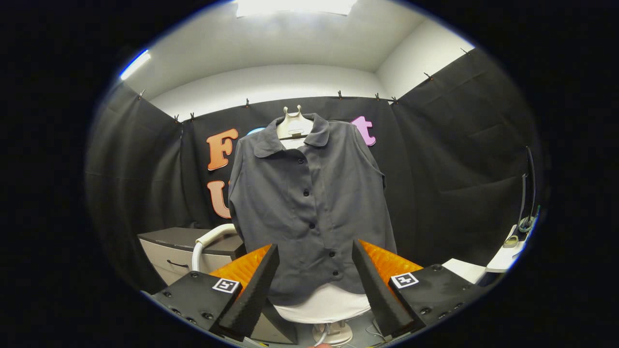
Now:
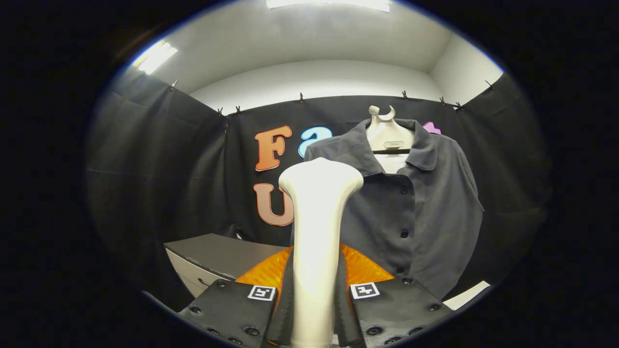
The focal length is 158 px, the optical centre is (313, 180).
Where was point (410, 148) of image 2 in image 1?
[309, 133]
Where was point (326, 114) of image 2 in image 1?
[268, 117]
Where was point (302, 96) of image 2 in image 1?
[248, 102]
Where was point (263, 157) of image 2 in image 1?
[214, 158]
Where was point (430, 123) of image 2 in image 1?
[361, 117]
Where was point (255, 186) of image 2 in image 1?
[208, 184]
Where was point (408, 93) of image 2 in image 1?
[346, 92]
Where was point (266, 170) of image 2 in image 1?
[217, 169]
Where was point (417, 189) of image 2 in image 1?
[312, 160]
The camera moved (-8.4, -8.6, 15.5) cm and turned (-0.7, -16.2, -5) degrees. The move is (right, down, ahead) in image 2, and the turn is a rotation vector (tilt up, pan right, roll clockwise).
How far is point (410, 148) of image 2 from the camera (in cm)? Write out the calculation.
In image 1: (309, 133)
Lens distortion: too large to triangulate
Estimated depth ≈ 31.2 cm
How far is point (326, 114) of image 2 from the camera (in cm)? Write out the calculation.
In image 1: (268, 117)
Lens distortion: too large to triangulate
Estimated depth ≈ 104.3 cm
